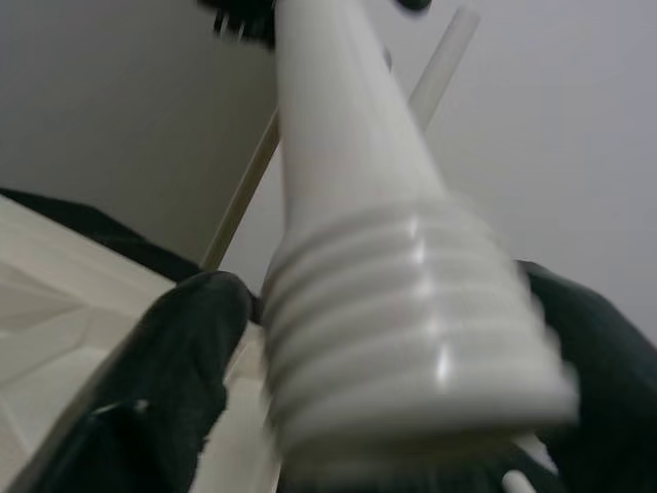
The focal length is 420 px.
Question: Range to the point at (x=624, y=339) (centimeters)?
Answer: Around 6.5 centimeters.

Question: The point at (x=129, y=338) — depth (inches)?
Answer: Around 2.8 inches.

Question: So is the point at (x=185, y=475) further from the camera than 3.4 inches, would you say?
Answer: Nope.

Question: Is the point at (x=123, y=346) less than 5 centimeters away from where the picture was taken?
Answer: Nope.

